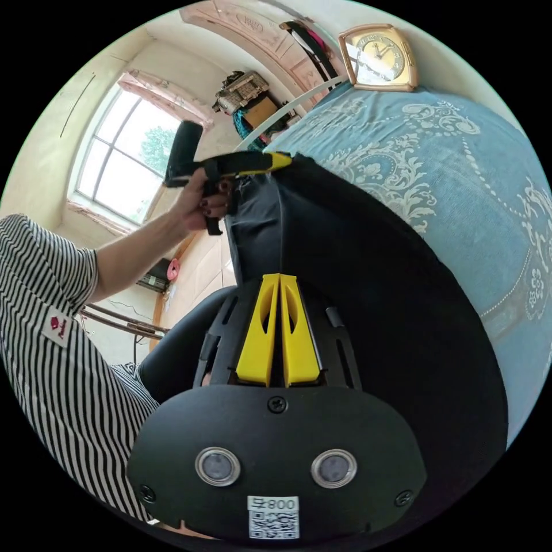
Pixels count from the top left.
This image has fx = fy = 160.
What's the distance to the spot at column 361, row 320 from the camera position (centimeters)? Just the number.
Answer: 19.9
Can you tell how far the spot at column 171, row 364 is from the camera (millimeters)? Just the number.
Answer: 324
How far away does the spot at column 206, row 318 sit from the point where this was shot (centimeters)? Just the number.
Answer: 36.7
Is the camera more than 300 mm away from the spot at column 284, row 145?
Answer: Yes
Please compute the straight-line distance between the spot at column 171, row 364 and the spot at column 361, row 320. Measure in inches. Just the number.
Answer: 17.0
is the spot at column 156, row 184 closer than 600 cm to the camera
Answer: Yes
